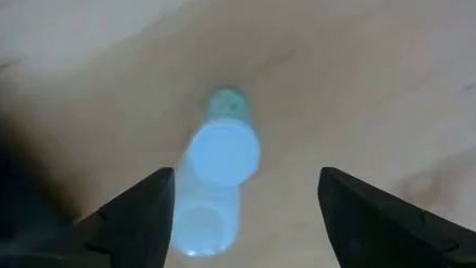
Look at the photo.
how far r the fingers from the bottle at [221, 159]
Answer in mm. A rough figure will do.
22 millimeters
